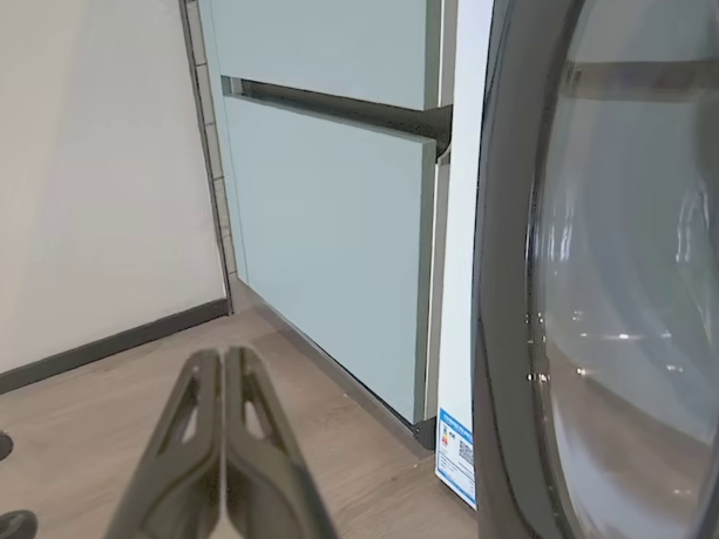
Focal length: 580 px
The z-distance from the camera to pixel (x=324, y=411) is 92.7 cm.
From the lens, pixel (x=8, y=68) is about 77.8 cm away.
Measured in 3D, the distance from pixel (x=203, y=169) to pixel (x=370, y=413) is 51.0 cm.
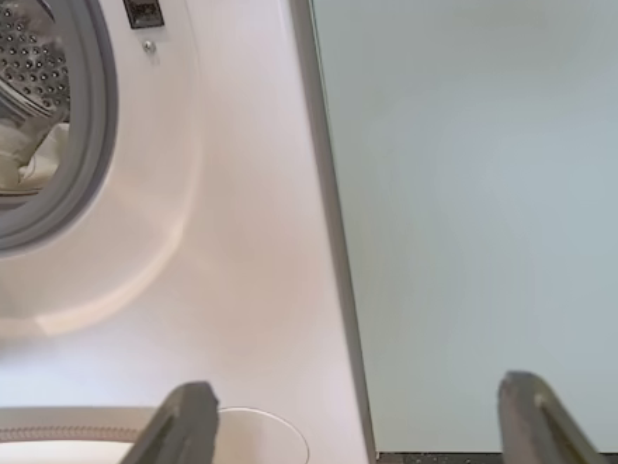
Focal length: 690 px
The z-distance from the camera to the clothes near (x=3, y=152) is 64.5 cm.
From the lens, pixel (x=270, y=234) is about 49.3 cm away.
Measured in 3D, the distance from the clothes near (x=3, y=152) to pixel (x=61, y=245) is 14.9 cm.
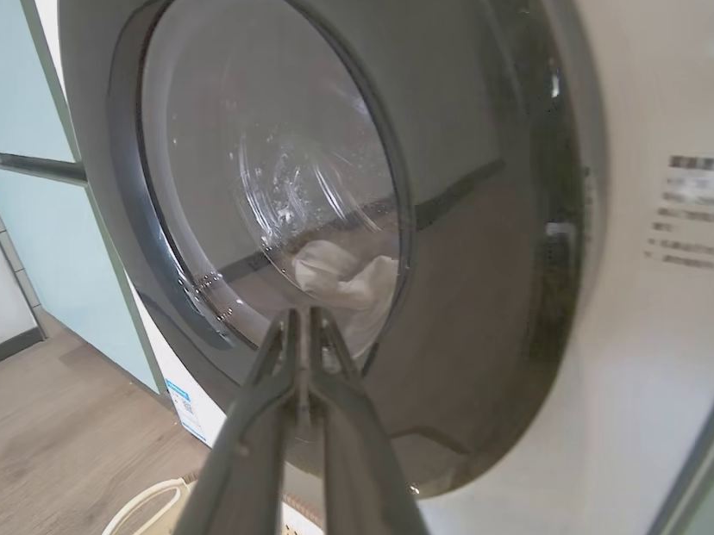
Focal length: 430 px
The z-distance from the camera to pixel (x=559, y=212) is 17.9 cm.
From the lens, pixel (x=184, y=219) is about 41.5 cm away.
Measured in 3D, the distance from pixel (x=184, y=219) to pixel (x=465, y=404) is 31.8 cm.
